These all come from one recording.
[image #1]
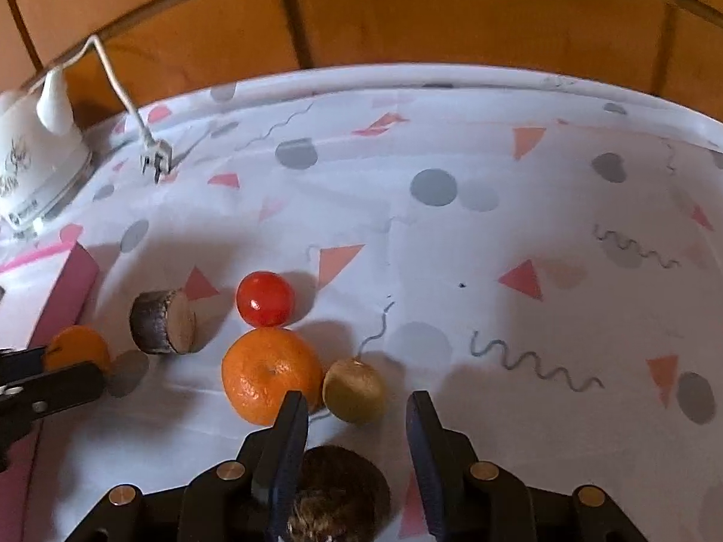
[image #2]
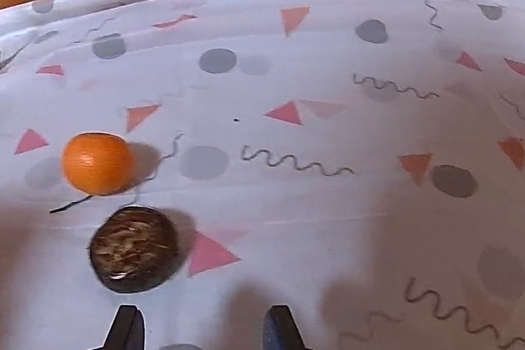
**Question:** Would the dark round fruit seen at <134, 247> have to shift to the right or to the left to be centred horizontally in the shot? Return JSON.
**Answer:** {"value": "right"}

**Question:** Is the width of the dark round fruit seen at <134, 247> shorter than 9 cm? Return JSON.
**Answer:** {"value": true}

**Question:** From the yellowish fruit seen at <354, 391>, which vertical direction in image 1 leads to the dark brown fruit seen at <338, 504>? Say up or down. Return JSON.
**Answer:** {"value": "down"}

